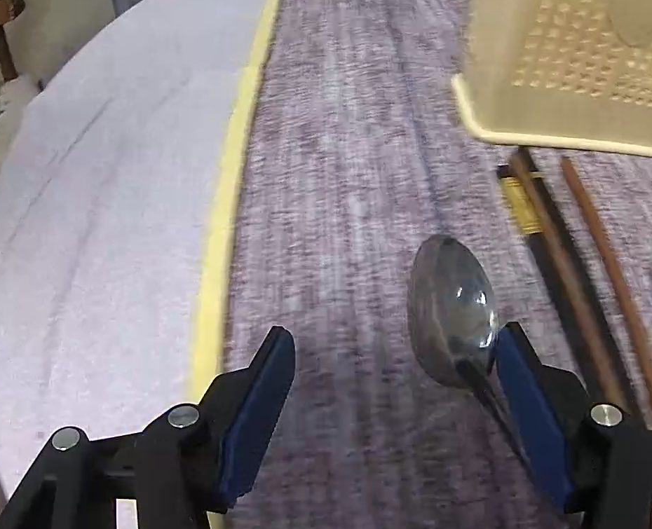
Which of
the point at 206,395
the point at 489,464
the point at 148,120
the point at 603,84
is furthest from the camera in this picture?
the point at 148,120

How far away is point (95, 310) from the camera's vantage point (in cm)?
15.4

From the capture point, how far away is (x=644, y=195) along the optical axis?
18.2 centimetres

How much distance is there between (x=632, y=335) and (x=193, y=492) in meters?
0.163

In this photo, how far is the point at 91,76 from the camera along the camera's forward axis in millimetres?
247

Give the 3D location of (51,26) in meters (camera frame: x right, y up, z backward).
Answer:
(-0.568, 0.437, -0.625)

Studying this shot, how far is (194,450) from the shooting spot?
0.233 feet

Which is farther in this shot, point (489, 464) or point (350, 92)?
point (350, 92)

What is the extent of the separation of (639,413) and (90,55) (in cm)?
39.3

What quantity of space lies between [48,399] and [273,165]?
142mm

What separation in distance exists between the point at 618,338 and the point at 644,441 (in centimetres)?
10.1

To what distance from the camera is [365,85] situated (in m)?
0.229

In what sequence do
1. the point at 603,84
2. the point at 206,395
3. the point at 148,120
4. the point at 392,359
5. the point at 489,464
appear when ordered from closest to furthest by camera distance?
the point at 206,395 → the point at 489,464 → the point at 392,359 → the point at 603,84 → the point at 148,120

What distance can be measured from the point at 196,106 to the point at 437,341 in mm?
182

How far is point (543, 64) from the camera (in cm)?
16.2

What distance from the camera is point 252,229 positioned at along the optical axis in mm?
175

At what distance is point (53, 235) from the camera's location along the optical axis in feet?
0.572

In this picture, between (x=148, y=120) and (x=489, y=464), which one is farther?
(x=148, y=120)

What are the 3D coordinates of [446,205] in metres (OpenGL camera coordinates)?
(0.052, 0.025, -0.180)

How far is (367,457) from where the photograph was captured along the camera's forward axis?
12.6 centimetres

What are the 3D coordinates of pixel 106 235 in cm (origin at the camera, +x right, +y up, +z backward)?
(-9.8, 1.0, -17.4)

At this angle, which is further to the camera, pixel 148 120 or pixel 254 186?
pixel 148 120

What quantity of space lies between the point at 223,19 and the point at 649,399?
351 mm
